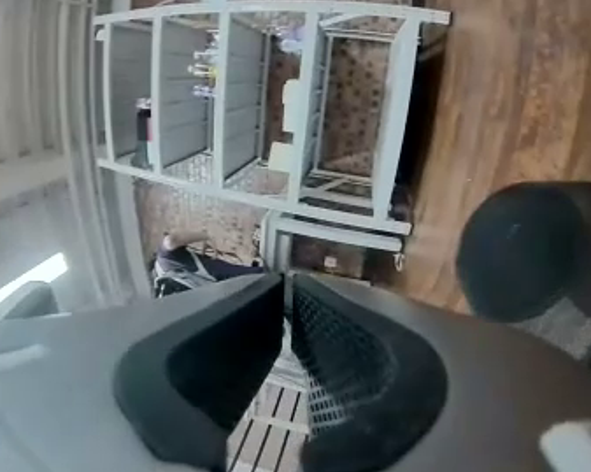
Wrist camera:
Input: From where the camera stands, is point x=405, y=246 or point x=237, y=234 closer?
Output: Point x=405, y=246
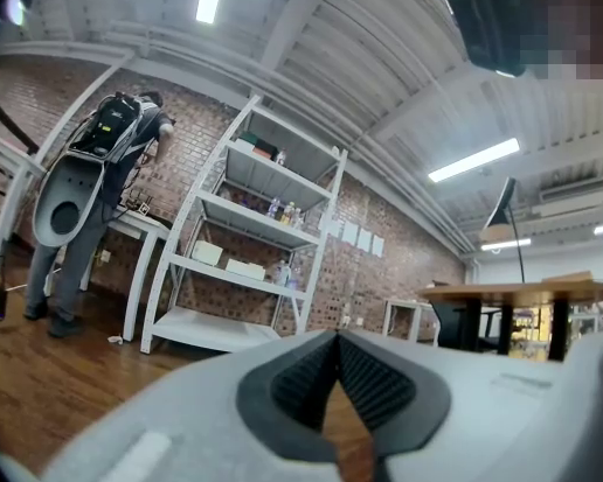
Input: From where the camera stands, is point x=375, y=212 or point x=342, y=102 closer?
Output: Point x=342, y=102
